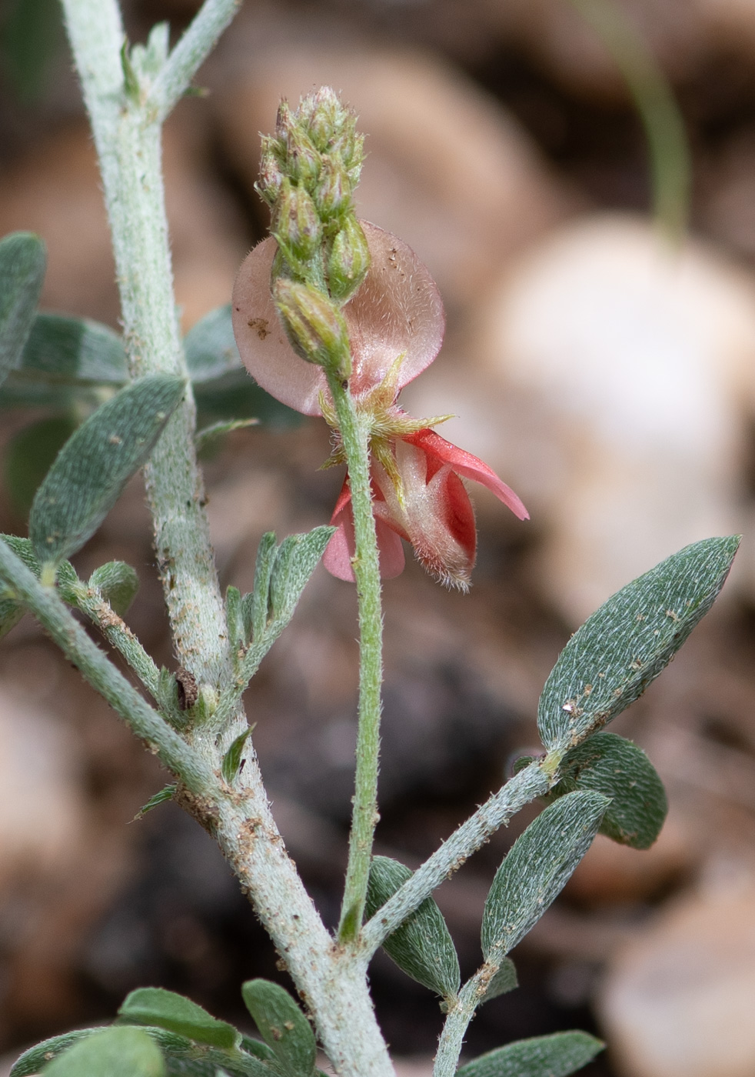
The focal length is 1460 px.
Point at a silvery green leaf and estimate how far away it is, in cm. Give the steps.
Position in the image: (630, 641)
Endpoints: (542, 738), (731, 535)
Apparent size = sqrt((731 - 542)**2 + (738 - 535)**2) = 277 px
Physical size ~ 1.1 cm
Depth = focal length * physical size / apparent size = 1460 * 1.1 / 277 = 5.8 cm
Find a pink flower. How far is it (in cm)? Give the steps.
Position in the image: (375, 387)
Endpoints: (271, 241), (462, 587)
Apparent size = sqrt((462 - 271)**2 + (587 - 241)**2) = 395 px
Physical size ~ 1.7 cm
Depth = focal length * physical size / apparent size = 1460 * 1.7 / 395 = 6.3 cm
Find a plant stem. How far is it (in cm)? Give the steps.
Position in the image: (366, 665)
Endpoints: (336, 380), (357, 931)
Apparent size = sqrt((357 - 336)**2 + (931 - 380)**2) = 551 px
Physical size ~ 2.2 cm
Depth = focal length * physical size / apparent size = 1460 * 2.2 / 551 = 5.8 cm
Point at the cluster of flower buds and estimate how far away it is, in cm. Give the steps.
Position in the image: (314, 223)
Endpoints: (310, 94), (321, 365)
Apparent size = sqrt((321 - 310)**2 + (365 - 94)**2) = 271 px
Physical size ~ 1.1 cm
Depth = focal length * physical size / apparent size = 1460 * 1.1 / 271 = 5.9 cm
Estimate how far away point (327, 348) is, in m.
0.057
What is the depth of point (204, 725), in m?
0.062
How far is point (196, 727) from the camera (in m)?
0.062
